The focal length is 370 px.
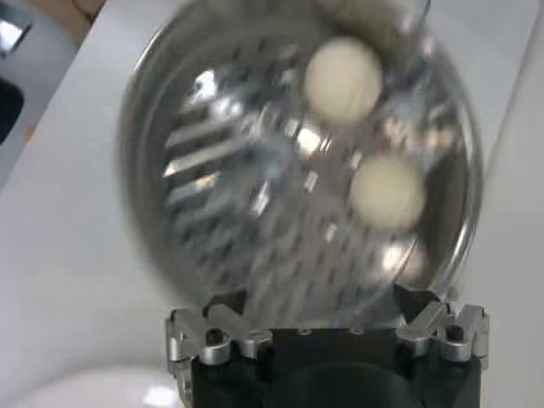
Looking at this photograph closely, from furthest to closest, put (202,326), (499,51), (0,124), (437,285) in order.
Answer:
(0,124) > (499,51) > (437,285) > (202,326)

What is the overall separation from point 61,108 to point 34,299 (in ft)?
0.722

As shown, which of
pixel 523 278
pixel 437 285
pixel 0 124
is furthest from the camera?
pixel 0 124

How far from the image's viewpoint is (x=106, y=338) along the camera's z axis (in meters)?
0.439

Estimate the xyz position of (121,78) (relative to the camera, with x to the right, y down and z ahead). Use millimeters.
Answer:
(-182, -153, 463)

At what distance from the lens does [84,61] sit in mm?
455

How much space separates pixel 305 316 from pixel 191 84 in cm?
23.5

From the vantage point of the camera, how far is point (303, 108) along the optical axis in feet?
1.151

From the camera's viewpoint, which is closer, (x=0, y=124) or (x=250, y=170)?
(x=250, y=170)

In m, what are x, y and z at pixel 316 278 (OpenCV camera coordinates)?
(0.043, 0.072, 0.348)

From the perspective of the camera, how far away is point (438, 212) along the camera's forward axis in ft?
1.087

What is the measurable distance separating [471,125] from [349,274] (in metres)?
0.180

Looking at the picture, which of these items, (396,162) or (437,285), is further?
(396,162)

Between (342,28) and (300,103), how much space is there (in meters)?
0.076

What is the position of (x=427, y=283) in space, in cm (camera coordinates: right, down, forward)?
(13.3, 6.8, 29.9)

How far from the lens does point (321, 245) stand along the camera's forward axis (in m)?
0.350

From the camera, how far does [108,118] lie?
456 millimetres

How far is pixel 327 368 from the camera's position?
0.132 m

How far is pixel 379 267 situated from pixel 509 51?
499 mm

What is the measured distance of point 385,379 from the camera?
12.6 cm

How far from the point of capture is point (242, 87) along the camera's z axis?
34.0 centimetres

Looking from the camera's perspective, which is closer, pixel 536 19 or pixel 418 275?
pixel 418 275

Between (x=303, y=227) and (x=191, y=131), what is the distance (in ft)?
0.437
